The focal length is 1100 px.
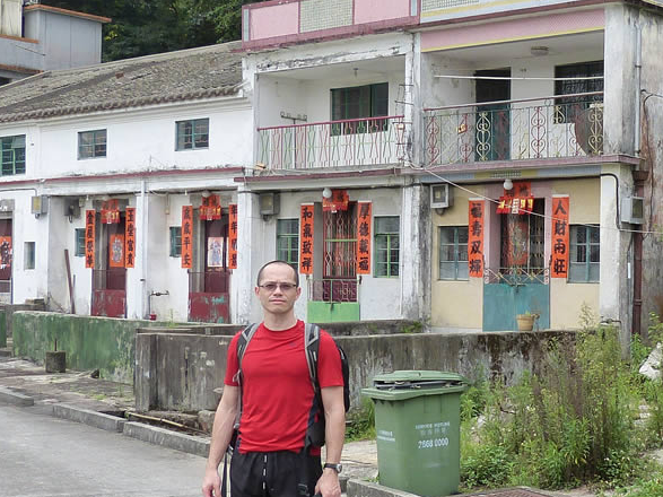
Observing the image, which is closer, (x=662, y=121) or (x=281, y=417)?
(x=281, y=417)

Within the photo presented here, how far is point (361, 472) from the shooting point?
1013 centimetres

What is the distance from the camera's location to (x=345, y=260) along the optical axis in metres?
24.7

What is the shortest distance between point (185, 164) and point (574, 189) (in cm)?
1106

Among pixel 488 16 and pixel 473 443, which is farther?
pixel 488 16

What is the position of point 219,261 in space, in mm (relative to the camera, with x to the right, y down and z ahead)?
(-2726, 316, 27817)

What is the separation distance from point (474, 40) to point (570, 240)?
4.22 m

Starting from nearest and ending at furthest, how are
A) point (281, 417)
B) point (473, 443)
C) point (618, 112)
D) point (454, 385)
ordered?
point (281, 417), point (454, 385), point (473, 443), point (618, 112)

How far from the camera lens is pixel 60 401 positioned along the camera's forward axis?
53.3 ft

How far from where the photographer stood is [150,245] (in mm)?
28735

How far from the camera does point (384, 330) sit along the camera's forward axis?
19111mm

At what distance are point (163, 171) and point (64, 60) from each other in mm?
18018

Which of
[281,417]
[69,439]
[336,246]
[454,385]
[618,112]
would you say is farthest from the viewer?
[336,246]

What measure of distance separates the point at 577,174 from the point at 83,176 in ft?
50.4

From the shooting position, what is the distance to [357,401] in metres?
13.1

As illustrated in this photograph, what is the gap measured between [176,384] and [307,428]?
30.7 ft

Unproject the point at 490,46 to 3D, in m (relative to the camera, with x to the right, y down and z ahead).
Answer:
(3.05, -3.86, 20.86)

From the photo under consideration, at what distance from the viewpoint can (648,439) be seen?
1022cm

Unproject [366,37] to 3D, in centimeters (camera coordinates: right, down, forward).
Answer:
(74, -436, 2283)

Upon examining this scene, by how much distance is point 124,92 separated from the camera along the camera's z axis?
30.7 meters

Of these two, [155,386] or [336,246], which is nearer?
[155,386]

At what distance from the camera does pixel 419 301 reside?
21.6 metres

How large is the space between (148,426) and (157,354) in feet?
4.40
